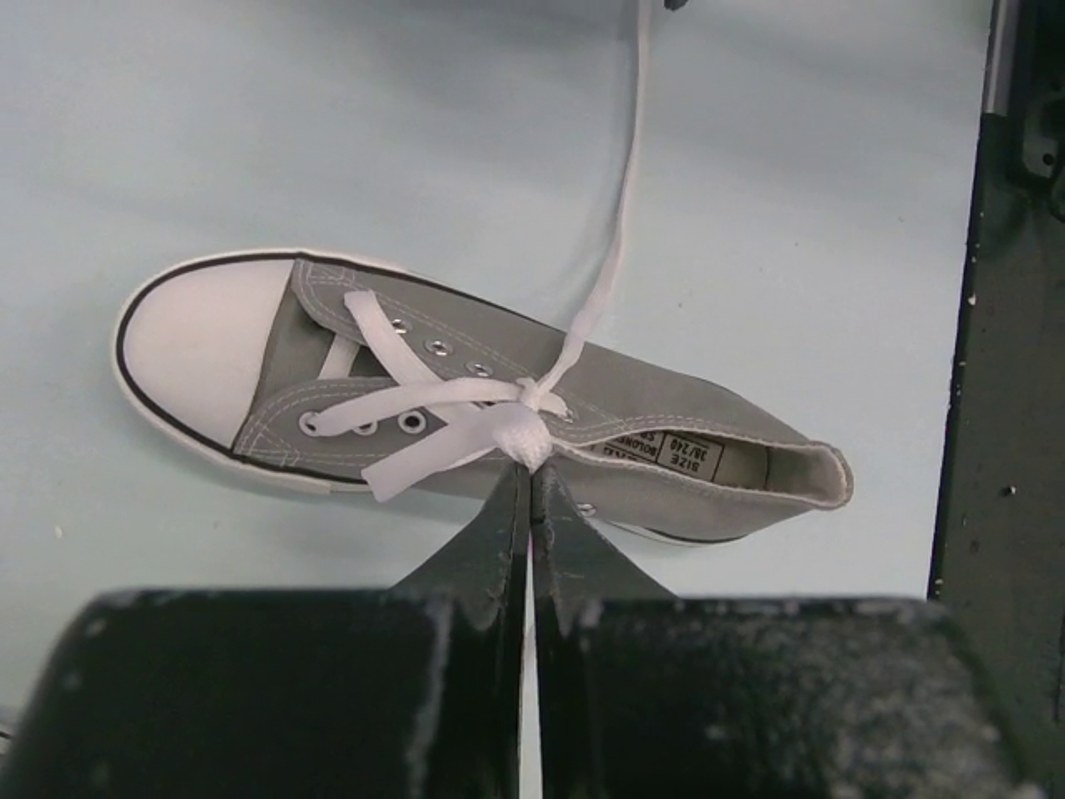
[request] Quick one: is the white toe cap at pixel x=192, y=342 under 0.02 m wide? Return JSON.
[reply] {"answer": false}
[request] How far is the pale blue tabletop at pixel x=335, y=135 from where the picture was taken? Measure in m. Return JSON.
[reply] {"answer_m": 0.281}
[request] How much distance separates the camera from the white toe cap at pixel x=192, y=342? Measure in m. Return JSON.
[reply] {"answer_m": 0.222}
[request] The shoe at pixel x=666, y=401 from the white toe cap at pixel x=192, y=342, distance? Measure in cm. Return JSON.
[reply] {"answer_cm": 16.6}
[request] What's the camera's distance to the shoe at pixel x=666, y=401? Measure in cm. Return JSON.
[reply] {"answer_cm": 23.2}
